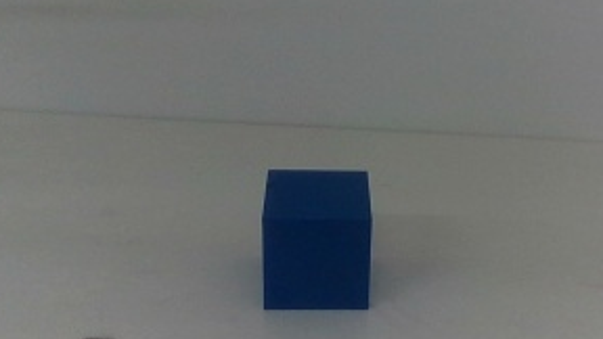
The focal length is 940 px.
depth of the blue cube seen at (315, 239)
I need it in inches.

Around 17.1 inches.

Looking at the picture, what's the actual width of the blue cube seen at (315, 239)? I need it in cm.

Close to 5.0 centimeters.

